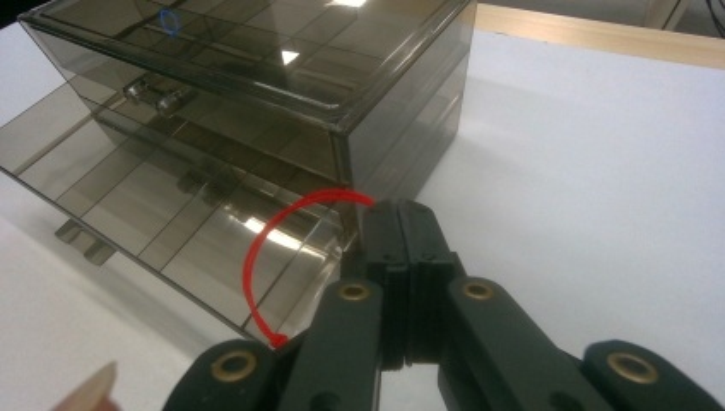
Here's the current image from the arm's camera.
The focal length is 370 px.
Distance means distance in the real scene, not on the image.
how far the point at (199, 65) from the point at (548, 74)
As the crow flies, the point at (199, 65) to the point at (548, 74) is 27.3 cm.
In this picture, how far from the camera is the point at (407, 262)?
The point at (407, 262) lies at roughly 8.1 cm from the camera.
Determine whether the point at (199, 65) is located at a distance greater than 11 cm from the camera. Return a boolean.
true
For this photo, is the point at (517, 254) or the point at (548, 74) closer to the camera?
Of the point at (517, 254) and the point at (548, 74), the one in front from the camera's view is the point at (517, 254).
